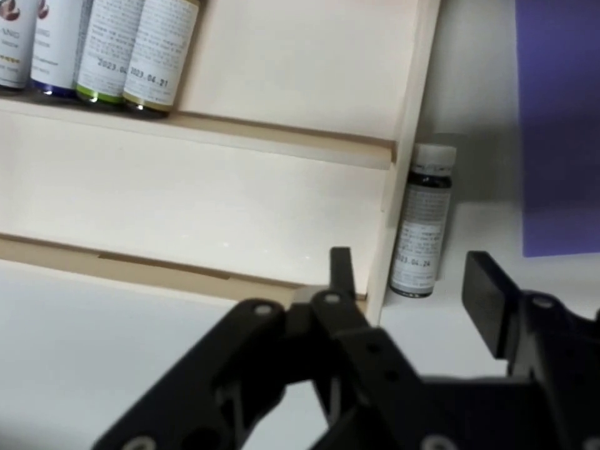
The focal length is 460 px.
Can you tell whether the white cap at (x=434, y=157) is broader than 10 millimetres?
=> yep
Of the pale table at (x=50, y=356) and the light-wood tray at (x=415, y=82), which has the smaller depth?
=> the light-wood tray
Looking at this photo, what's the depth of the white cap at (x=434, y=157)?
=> 220 millimetres
